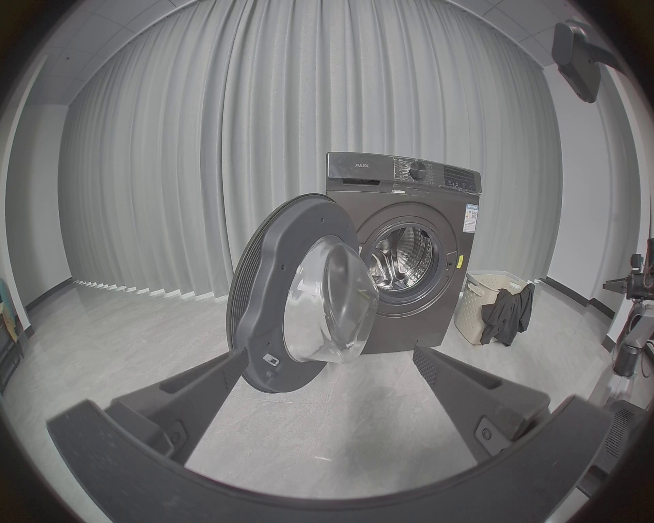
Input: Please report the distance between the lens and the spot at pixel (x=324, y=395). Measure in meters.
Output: 0.587 meters from the camera.
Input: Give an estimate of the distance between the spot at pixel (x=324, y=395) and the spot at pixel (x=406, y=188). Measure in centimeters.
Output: Looks like 80.7 centimeters.
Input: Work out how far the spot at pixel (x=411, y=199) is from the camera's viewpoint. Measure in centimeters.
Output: 53.8 centimeters or so.
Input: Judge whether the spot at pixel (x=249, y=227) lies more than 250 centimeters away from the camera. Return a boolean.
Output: False
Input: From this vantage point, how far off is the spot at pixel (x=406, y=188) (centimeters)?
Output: The depth is 52.5 centimeters.
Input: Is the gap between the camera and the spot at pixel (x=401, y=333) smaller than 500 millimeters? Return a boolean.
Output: False
